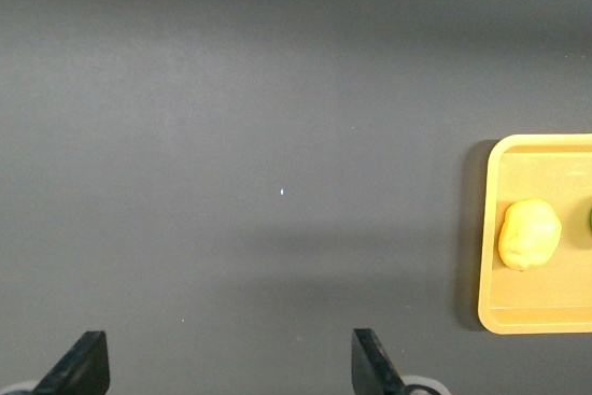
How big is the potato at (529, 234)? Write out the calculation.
True size: about 9.3 cm
Edges: (521, 270), (538, 199)
Apparent size = sqrt((538 - 521)^2 + (270 - 199)^2) = 73 px
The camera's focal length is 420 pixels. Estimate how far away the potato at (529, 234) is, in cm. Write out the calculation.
Distance from the camera = focal length * true size / apparent size = 420 * 9.3 / 73 = 53.5 cm
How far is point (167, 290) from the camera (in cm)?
56.3
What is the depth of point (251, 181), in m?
0.546
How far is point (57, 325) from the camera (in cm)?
56.5
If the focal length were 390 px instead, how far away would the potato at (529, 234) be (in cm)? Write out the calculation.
Distance from the camera = focal length * true size / apparent size = 390 * 9.3 / 73 = 49.7 cm
